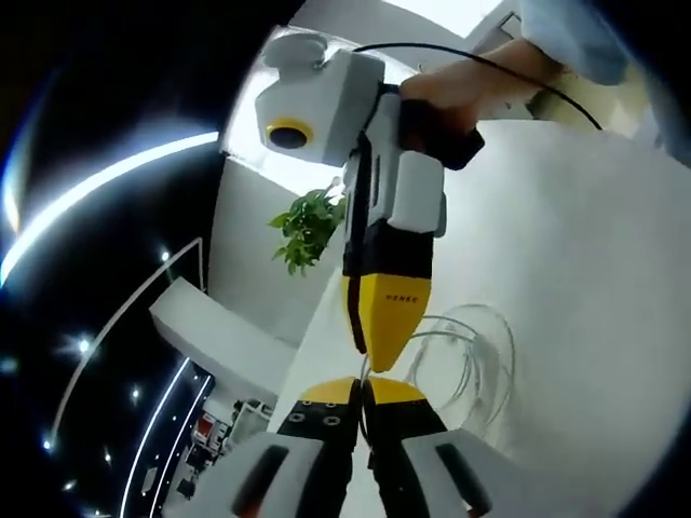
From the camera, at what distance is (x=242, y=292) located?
9.872 feet

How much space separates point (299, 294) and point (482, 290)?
2798mm

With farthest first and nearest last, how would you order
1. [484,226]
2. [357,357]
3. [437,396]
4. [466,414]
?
[357,357], [484,226], [437,396], [466,414]

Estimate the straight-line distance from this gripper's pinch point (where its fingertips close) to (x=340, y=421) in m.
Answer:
0.051

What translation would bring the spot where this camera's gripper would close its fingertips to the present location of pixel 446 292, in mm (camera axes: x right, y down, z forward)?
(90, -31, 83)

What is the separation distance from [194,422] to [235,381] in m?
3.108

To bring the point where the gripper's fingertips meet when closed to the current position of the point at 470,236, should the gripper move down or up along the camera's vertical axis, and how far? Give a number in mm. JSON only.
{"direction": "up", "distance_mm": 88}

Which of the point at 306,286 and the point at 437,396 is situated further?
the point at 306,286

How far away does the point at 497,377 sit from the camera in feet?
0.344

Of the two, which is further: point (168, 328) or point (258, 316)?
point (258, 316)

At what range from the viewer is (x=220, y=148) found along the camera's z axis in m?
1.963

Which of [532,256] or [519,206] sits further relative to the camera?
[519,206]

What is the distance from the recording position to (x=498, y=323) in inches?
5.04

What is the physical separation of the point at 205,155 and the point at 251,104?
0.780 metres

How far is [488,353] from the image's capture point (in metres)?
0.122

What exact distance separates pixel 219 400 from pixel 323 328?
484.0 centimetres

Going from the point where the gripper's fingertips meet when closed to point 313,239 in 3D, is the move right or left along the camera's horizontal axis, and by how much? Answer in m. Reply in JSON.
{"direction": "left", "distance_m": 0.138}

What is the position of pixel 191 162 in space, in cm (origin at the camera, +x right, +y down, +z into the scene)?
(-177.5, -119.1, 176.2)

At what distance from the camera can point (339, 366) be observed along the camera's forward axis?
37.6 cm

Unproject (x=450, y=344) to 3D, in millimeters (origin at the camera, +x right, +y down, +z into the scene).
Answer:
(75, 57, 162)

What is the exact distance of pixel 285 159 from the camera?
6.601 ft

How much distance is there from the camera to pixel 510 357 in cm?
10.4

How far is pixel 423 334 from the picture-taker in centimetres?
19.2

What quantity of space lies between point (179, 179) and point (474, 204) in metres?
2.687

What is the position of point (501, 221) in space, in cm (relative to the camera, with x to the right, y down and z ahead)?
(13.4, -4.7, 17.4)

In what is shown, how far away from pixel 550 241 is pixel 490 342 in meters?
0.081

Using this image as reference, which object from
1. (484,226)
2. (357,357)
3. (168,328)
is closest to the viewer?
(484,226)
